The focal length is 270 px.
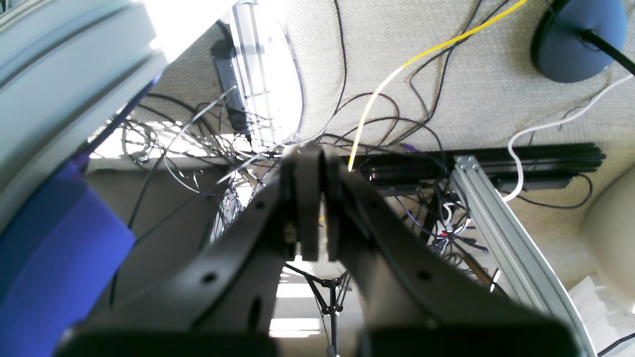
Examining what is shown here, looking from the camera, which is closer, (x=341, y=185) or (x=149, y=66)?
(x=341, y=185)

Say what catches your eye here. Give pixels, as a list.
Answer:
- yellow cable [383,85]

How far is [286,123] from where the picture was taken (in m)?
0.71

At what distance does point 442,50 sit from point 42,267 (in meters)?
0.70

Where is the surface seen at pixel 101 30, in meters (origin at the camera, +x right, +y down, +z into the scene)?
(-0.117, -0.080, 0.144)

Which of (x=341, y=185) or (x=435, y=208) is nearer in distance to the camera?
(x=341, y=185)

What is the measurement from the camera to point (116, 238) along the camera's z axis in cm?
13.1

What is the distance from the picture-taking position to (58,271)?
10.7 centimetres

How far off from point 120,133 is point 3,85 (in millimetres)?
773

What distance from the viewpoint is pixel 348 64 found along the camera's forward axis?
61.5 cm

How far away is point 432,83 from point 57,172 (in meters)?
0.69

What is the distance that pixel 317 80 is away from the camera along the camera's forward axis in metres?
0.64

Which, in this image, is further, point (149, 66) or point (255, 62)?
point (255, 62)

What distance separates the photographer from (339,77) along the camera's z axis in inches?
25.10

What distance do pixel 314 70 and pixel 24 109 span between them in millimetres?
572

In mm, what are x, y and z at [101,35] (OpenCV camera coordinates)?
(-117, -77, 145)

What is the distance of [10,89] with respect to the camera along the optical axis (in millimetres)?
105

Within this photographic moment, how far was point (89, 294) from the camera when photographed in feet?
0.39
